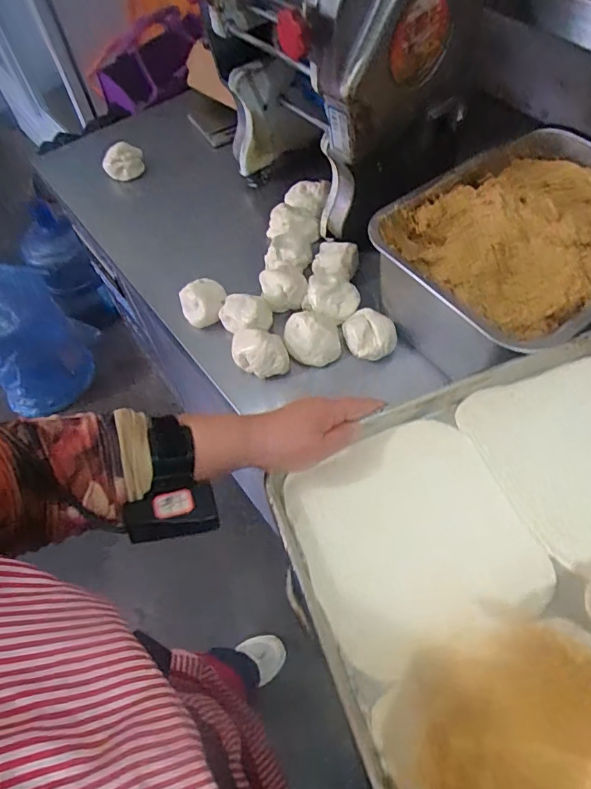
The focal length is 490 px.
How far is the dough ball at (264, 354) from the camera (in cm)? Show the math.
Opposite edges: (231, 354), (289, 355)
True span ≈ 7.7 cm
Apparent span = √((289 - 231)² + (355 - 354)²) = 58 px
Distance from the camera = focal length · true span / apparent span = 490 · 7.7 / 58 = 65.1 cm
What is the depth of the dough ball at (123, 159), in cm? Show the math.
Opposite edges: (101, 164), (145, 164)
True span ≈ 8.0 cm
Apparent span = 145 - 101 = 44 px
Distance from the camera = focal length · true span / apparent span = 490 · 8.0 / 44 = 89.1 cm
